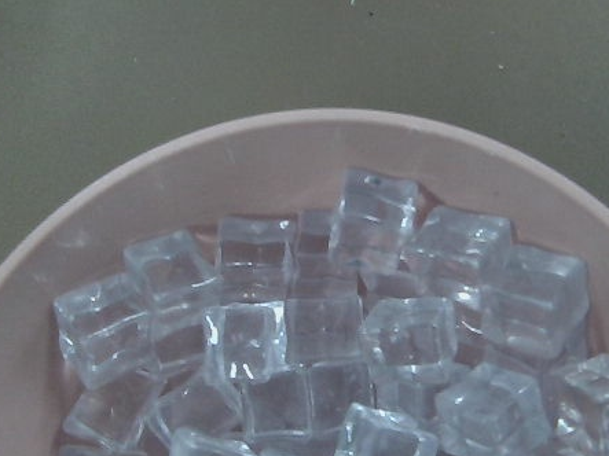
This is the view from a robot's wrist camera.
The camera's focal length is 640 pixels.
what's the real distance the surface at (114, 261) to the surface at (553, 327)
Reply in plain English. Roughly 12.7 cm in a straight line.
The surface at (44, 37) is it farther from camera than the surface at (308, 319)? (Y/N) Y.
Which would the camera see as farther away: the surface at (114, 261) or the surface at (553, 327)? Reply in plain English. That's the surface at (114, 261).
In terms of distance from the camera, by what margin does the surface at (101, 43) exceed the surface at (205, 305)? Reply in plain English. My estimate is 8.4 cm.
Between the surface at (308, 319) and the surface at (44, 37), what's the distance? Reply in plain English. About 18.1 cm, straight-line.
